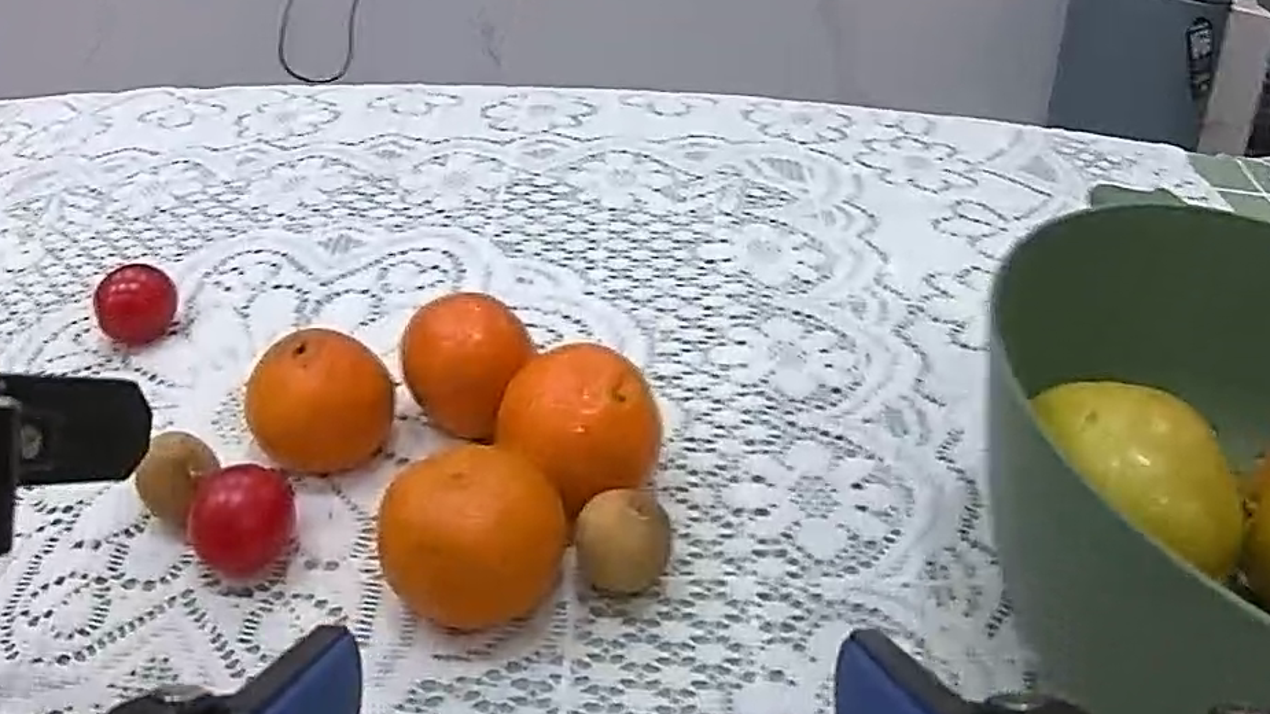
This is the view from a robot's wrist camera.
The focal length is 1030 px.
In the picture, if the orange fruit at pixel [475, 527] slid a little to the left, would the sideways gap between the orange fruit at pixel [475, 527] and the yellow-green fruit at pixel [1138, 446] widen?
yes
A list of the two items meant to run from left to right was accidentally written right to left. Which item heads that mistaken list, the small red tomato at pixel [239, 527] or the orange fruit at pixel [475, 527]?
the orange fruit
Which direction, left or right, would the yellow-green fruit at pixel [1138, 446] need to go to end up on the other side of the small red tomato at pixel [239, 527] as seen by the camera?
left
